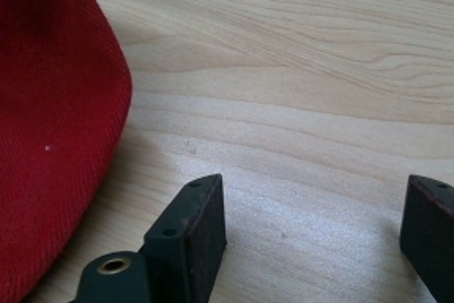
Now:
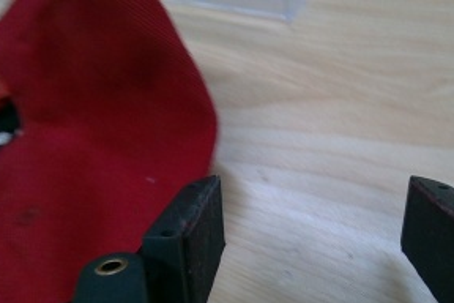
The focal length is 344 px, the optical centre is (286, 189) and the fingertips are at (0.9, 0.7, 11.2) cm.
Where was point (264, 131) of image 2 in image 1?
[193, 99]
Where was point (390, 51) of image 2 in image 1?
[335, 20]
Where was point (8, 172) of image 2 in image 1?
out of view
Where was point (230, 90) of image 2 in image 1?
[158, 53]
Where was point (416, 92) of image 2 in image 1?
[360, 63]
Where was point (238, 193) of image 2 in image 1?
[160, 167]
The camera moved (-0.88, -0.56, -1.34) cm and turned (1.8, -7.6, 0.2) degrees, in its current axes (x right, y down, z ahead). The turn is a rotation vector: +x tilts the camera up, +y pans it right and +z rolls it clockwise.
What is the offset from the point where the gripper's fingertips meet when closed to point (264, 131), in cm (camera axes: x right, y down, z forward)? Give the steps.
Match in image 1: (193, 99)
Lens distortion: small
With the camera's turn undone = (193, 99) rotated by (-1.8, 7.6, -0.2) degrees = (241, 113)
Disparity in x = 241 - 264 = -23 px
Pixels from centre = 241 - 286 = -45 px
Depth = (focal length * move right - pixels from centre * move ahead) / disparity = (344 * (-0.88) - (-45) * (-1.34)) / (-23) = (-302.72 - 60.3) / (-23) = -363.02 / (-23) = 15.8 cm
Right of the camera = (x - centre x) * depth / focal length = (264 - 286) * 15.8 / 344 = -1.0 cm
Down from the camera = (y - centre y) * depth / focal length = (131 - 189) * 15.8 / 344 = -2.7 cm
From the fingertips = (right, down, depth) - fingertips = (-1.0, -2.7, 15.8) - (0.9, 0.7, 11.2) = (-1.9, -3.4, 4.6) cm
If I closed now, would that point be between the fingertips? no
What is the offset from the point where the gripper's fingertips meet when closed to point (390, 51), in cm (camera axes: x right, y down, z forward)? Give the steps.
Match in image 1: (335, 20)
Lens distortion: small
With the camera's turn undone = (335, 20) rotated by (-1.8, 7.6, -0.2) degrees = (381, 28)
Disparity in y = 28 - 51 = -23 px
Pixels from centre = 28 - 189 = -161 px
Depth = (focal length * move down - pixels from centre * move ahead) / disparity = (344 * (-0.56) - (-161) * (-1.34)) / (-23) = (-192.64 - 215.74) / (-23) = -408.38 / (-23) = 17.8 cm
Right of the camera = (x - centre x) * depth / focal length = (390 - 286) * 17.8 / 344 = 5.4 cm
Down from the camera = (y - centre y) * depth / focal length = (51 - 189) * 17.8 / 344 = -7.1 cm
From the fingertips = (right, down, depth) - fingertips = (5.4, -7.1, 17.8) - (0.9, 0.7, 11.2) = (4.5, -7.8, 6.6) cm
If I closed now, would that point be between the fingertips? no
